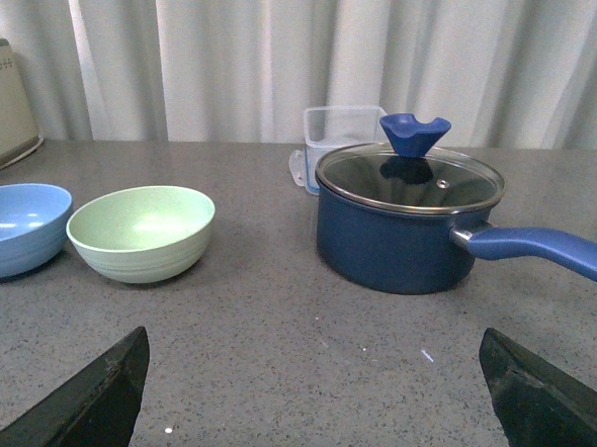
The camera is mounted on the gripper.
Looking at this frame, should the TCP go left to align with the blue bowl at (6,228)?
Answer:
Yes.
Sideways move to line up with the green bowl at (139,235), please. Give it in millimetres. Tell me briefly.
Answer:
About 150 mm to the left.
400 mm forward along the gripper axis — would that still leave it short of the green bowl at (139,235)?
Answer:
No.
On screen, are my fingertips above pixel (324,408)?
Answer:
Yes.
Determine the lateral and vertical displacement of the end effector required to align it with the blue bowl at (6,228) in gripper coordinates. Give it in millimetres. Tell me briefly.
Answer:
It's 296 mm to the left and 127 mm down.
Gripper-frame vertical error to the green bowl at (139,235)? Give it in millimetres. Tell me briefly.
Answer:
Shift 130 mm down.
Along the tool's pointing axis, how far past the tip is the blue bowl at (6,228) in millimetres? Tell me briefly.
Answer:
Estimated 305 mm.
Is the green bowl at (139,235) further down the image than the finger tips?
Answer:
No.
